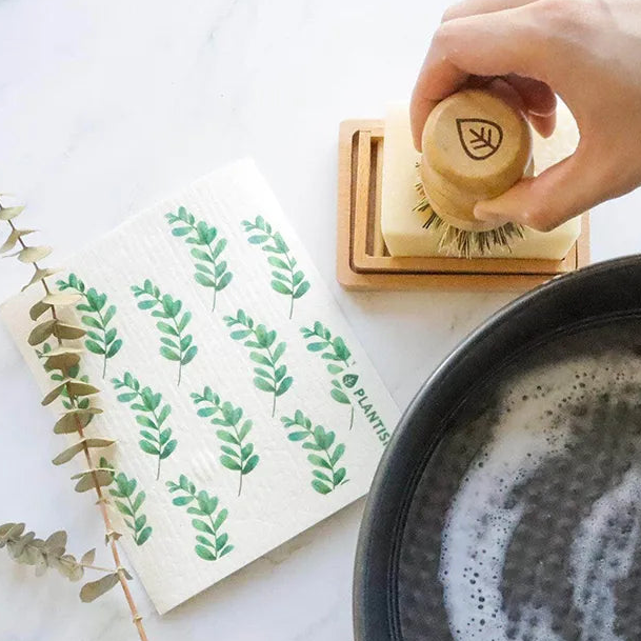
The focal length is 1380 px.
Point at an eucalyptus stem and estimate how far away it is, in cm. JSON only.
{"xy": [97, 484], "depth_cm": 76.8}
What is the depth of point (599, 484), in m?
0.742
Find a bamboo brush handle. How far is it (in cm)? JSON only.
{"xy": [473, 154], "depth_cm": 66.3}
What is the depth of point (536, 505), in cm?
74.0
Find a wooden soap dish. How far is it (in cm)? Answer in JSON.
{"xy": [414, 272], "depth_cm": 78.2}
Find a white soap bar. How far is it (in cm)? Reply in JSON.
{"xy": [406, 196], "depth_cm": 74.9}
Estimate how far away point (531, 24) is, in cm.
65.5
